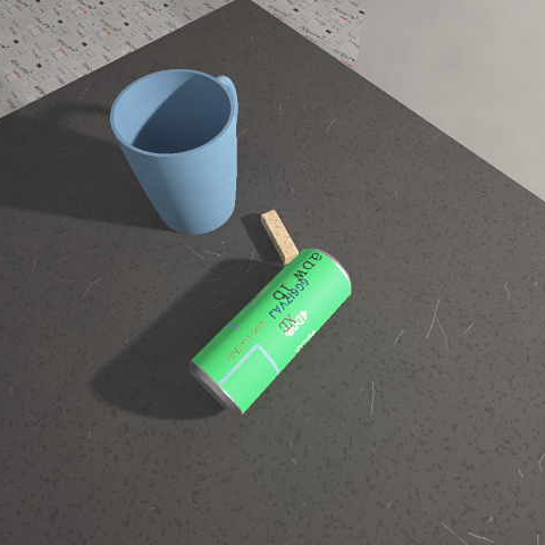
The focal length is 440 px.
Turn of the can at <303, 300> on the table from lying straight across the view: 48°
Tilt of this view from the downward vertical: 28°
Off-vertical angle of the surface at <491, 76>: 0°
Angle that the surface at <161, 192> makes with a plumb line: 5°
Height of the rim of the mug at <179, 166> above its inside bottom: 10.7 centimetres
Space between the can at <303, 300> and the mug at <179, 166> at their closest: 8.1 centimetres
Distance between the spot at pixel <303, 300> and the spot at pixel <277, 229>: 9.6 centimetres
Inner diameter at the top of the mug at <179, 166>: 8.7 centimetres
